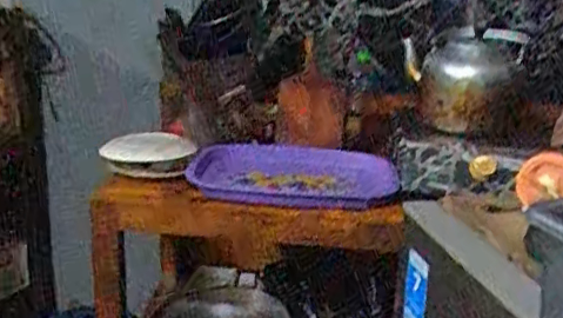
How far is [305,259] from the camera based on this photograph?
4.594 feet

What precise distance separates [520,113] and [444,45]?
244 millimetres

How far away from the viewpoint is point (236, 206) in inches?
50.47

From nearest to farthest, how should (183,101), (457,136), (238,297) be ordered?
(457,136) → (238,297) → (183,101)

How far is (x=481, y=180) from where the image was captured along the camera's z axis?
4.126 ft

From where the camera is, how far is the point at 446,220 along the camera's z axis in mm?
911

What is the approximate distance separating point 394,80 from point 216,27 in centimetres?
56.4

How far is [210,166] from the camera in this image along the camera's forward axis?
4.750 feet

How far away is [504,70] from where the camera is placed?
1.403 meters

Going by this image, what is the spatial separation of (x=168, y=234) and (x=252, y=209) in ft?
0.624

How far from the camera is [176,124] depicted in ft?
6.095

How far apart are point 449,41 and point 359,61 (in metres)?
0.258

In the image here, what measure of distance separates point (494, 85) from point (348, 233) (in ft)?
1.481

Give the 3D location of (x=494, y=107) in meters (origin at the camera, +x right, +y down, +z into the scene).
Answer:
(0.465, -0.112, 1.420)

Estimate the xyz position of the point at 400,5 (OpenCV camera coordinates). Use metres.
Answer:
(0.292, -0.377, 1.604)

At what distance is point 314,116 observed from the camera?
1.789m

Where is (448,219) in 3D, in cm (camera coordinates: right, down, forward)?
(23.4, 8.5, 91.2)

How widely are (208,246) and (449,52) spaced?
666mm

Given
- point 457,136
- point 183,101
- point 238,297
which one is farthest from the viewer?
point 183,101

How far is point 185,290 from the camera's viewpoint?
57.50 inches

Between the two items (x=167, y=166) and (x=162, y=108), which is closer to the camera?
(x=167, y=166)

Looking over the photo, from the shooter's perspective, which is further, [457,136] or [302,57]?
[302,57]
